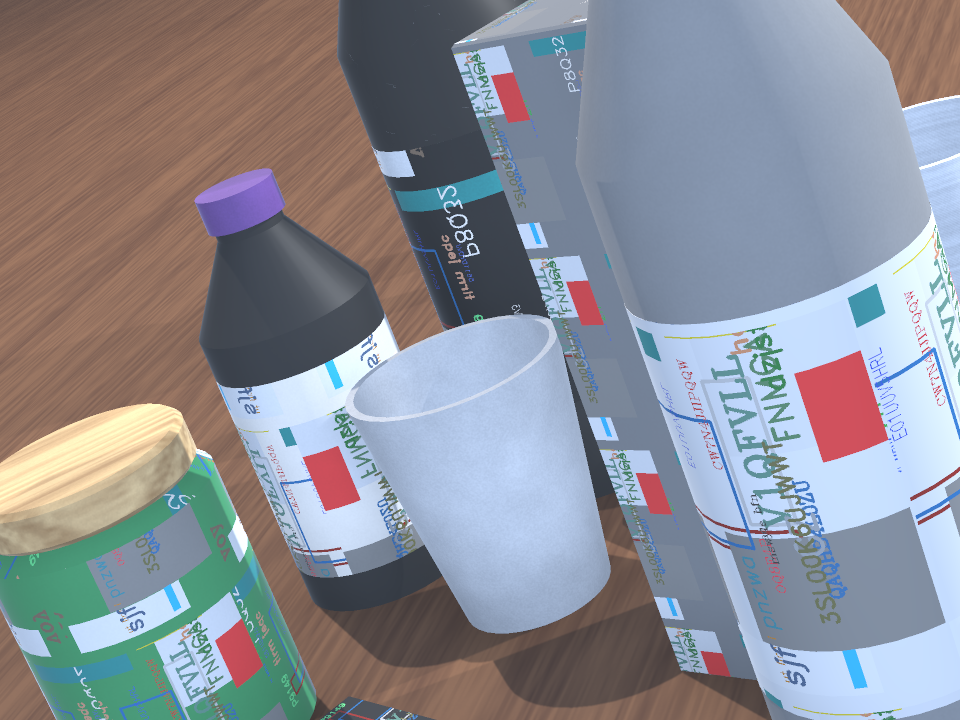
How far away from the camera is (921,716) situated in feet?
1.536

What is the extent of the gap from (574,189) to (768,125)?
11.8 centimetres

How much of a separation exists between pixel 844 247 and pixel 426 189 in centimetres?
29.5

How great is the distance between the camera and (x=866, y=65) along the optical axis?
1.422ft

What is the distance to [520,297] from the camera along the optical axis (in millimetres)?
713

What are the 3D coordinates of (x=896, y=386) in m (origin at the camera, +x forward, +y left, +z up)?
(0.442, -0.094, -0.006)

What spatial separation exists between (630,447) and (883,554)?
12.7 centimetres

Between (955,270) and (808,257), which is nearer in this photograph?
(808,257)

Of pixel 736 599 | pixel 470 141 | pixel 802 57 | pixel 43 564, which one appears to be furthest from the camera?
pixel 470 141

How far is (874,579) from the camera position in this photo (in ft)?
1.494

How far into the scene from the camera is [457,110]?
0.689 m

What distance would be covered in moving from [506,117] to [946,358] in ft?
0.483

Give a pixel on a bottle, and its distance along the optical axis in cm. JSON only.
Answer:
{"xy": [296, 389], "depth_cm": 69.2}

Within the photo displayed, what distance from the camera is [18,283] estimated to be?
56.49 inches

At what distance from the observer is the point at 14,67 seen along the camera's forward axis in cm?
268.0

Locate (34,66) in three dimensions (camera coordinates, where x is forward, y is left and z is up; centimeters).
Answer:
(261.0, 59.7, 39.3)

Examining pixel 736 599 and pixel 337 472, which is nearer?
pixel 736 599

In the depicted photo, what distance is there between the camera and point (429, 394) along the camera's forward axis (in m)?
0.694
